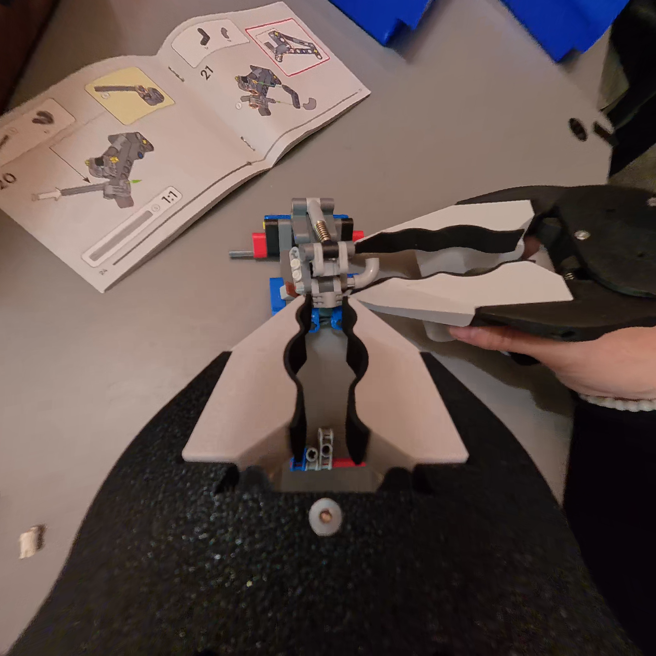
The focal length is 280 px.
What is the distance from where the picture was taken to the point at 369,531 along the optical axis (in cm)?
4.8

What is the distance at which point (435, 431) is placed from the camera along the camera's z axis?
0.229 ft

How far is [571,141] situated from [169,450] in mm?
516

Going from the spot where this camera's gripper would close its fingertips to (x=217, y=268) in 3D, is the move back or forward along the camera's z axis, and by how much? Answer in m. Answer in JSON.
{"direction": "forward", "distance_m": 0.019}

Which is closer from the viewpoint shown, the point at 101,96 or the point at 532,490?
the point at 532,490

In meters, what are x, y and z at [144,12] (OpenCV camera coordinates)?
(-0.128, -0.220, 0.191)

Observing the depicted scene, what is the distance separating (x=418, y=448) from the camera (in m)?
0.066

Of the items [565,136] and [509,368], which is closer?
[509,368]

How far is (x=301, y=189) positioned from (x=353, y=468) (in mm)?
196

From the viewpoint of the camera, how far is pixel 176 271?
0.163m

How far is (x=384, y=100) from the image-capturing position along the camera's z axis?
25.2 centimetres

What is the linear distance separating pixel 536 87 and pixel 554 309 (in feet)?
1.327

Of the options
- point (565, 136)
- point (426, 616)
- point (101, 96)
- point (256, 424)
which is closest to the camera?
point (426, 616)

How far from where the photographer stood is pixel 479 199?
0.544 ft

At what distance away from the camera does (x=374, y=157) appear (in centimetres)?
23.4

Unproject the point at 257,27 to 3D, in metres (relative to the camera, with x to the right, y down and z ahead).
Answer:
(-0.055, -0.234, 0.214)

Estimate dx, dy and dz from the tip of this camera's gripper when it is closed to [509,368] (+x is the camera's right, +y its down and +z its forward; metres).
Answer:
(0.155, 0.049, 0.082)

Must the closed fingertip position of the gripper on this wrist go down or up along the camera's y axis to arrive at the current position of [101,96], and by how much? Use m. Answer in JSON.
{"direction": "up", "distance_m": 0.121}

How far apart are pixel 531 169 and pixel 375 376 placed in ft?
1.177

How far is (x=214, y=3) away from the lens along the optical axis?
0.213 m

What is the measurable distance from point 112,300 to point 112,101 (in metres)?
0.121

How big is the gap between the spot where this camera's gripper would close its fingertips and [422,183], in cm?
17.0

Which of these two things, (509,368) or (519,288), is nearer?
(519,288)

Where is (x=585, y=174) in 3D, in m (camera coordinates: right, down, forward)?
(0.319, -0.190, 0.341)

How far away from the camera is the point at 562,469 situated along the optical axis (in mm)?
229

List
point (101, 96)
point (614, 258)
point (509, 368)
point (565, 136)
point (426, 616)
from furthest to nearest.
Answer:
1. point (565, 136)
2. point (509, 368)
3. point (101, 96)
4. point (614, 258)
5. point (426, 616)

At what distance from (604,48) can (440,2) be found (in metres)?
0.476
